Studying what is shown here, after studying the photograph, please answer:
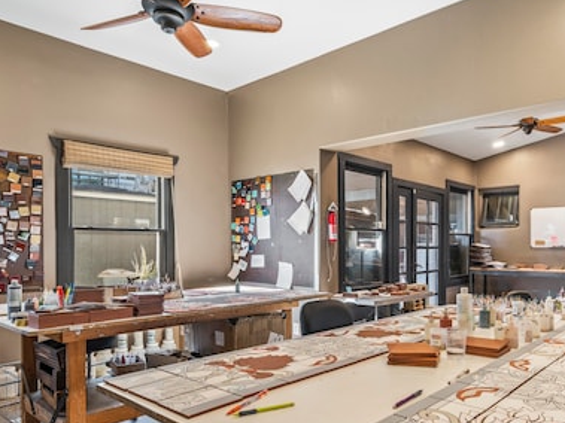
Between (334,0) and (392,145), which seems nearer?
(334,0)

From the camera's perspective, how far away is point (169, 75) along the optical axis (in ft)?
16.2

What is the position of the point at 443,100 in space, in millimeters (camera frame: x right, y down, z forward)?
(1308, -892, 3442)

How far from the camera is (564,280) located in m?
5.83

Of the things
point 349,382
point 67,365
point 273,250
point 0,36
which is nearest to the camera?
point 349,382

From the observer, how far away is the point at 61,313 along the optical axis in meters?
2.37

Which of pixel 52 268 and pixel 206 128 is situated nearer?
pixel 52 268

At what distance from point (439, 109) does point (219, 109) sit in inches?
111

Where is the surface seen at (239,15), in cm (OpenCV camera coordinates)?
(-25, -123, 287)

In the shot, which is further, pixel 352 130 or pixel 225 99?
pixel 225 99

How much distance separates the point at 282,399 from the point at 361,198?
3.89 meters

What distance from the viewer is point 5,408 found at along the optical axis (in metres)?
3.50

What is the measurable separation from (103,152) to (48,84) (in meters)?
0.71

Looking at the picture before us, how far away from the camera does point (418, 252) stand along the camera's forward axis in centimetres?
560

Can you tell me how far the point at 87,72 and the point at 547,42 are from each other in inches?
155

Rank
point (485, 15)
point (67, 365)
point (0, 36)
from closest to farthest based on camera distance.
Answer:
point (67, 365)
point (485, 15)
point (0, 36)

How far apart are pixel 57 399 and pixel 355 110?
3.18m

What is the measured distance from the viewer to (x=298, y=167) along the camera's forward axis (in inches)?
181

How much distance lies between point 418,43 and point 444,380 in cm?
311

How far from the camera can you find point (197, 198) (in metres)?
5.11

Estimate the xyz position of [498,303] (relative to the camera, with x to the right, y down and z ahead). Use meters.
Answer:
(1.20, 0.51, 2.28)

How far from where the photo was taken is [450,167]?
6.29m

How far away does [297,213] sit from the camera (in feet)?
14.9
